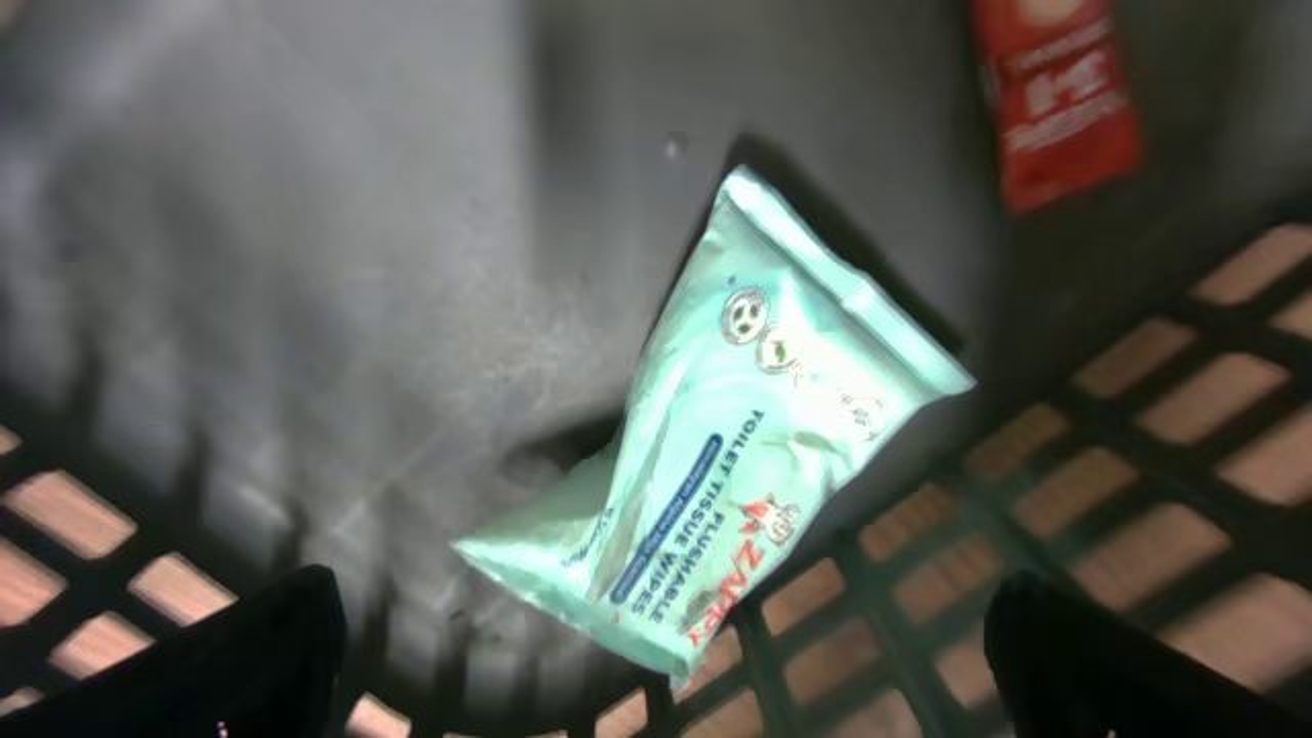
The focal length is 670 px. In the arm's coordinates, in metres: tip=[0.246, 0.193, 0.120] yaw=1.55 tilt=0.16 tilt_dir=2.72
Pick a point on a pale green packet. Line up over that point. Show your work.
Pale green packet: pixel (790, 370)
Where the gripper would land: (637, 407)
Gap right in the picture ≈ 0.039 m
Gap up in the picture ≈ 0.010 m
Picture right, in the arm's axes = (cos(yaw), sin(yaw)) = (cos(1.55), sin(1.55)) = (0.021, 1.000)
Picture up, in the arm's axes = (-sin(yaw), cos(yaw)) = (-1.000, 0.021)
Move = gap right × picture right + gap up × picture up = 0.039 × (0.021, 1.000) + 0.010 × (-1.000, 0.021) = (-0.009, 0.039) m
Target = tip + move = (0.246, 0.193) + (-0.009, 0.039) = (0.237, 0.232) m
Length of the move = √((-0.009)² + 0.039²) = 0.040 m
Lined up before moving (within 0.02 m)? 0.040 ≥ 0.02, so no
